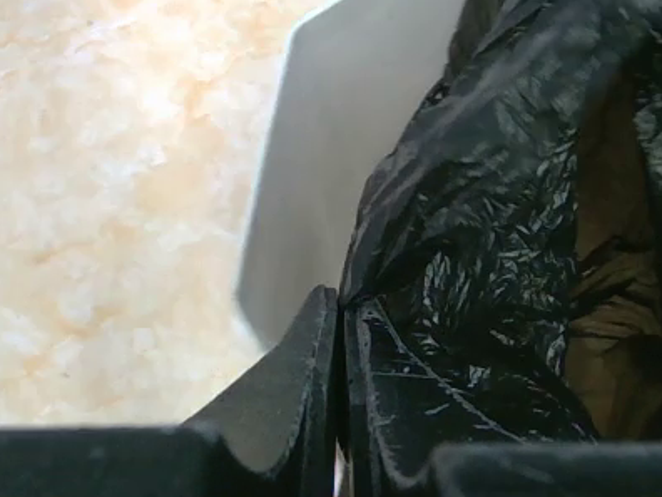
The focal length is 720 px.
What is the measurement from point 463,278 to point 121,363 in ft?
1.28

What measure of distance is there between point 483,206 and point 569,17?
44mm

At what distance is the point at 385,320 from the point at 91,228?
16.49 inches

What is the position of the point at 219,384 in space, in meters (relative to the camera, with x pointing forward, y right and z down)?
(0.473, -0.072, 0.087)

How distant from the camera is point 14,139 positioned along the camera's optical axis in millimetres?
520

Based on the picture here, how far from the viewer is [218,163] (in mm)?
512

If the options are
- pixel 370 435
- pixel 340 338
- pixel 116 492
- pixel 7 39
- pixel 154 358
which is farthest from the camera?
pixel 7 39

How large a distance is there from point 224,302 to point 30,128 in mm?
195

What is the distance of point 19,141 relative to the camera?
520mm

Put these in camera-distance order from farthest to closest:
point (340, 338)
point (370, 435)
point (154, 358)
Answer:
point (154, 358)
point (340, 338)
point (370, 435)

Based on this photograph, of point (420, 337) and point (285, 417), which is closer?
point (285, 417)

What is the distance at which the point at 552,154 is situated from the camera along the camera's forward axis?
132mm

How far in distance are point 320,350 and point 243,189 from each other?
0.41 m

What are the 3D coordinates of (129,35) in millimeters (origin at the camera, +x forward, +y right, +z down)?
(541, -153, -161)

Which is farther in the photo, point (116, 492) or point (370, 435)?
point (370, 435)

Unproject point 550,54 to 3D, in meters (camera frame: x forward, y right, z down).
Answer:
(0.135, 0.042, -0.037)

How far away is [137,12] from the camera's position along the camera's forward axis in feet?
1.79

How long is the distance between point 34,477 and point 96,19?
0.57 meters

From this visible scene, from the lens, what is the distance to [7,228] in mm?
503

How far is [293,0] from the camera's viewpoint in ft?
1.79

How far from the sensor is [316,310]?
127 mm

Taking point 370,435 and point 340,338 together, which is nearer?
point 370,435

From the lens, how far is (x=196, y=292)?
19.23 inches
